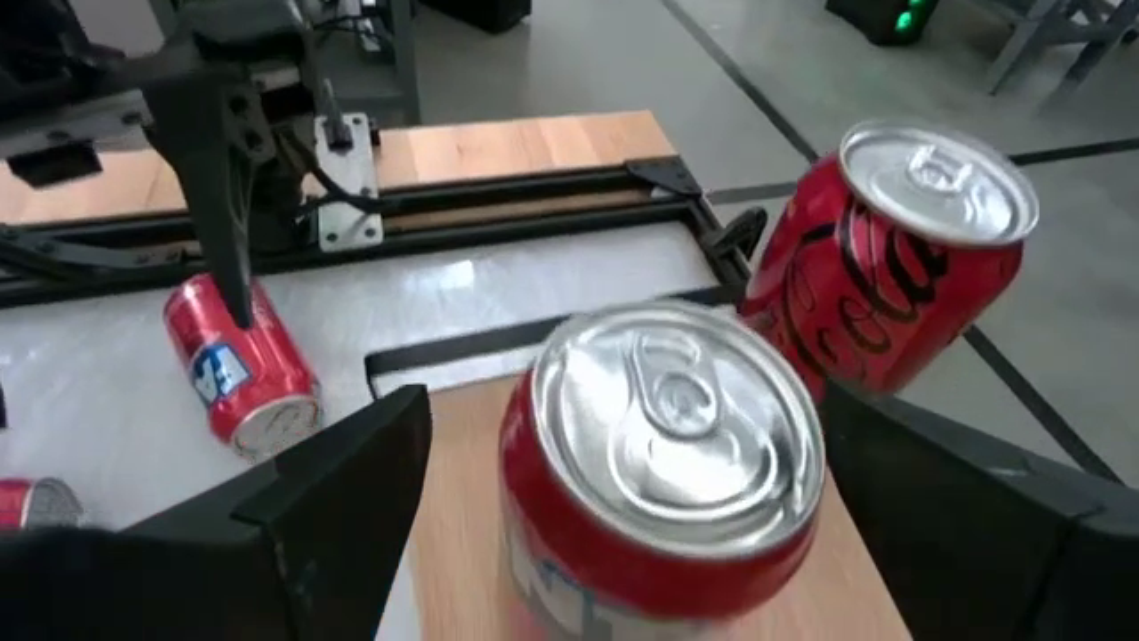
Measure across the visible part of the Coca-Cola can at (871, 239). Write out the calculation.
True span ≈ 6.5 cm
Endpoints: (805, 173), (964, 331)
Apparent span = √((964 - 805)² + (331 - 173)²) = 224 px
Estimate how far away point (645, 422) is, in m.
0.10
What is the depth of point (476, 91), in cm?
213.1
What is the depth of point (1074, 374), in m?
1.52
